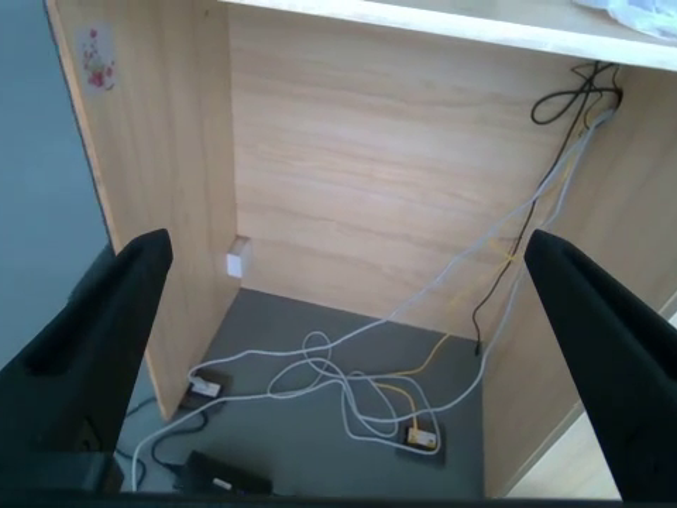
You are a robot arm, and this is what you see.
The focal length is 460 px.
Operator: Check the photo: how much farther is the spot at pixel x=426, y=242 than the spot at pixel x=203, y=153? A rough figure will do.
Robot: 0.24 m.
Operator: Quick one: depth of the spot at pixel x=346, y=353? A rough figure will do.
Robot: 1.29 m.
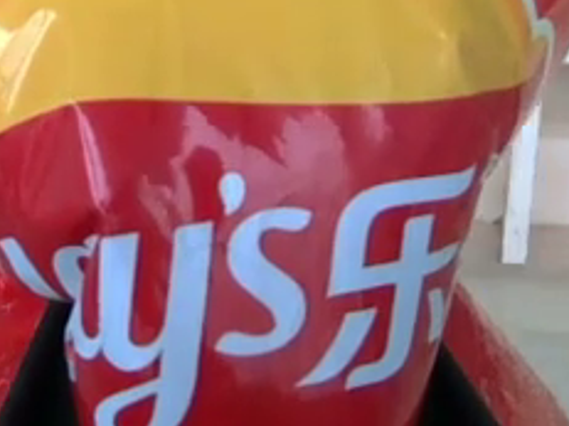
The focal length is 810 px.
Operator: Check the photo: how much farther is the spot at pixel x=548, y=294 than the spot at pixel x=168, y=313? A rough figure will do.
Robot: 0.56 m.
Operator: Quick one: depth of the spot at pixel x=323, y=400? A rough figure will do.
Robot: 0.07 m.
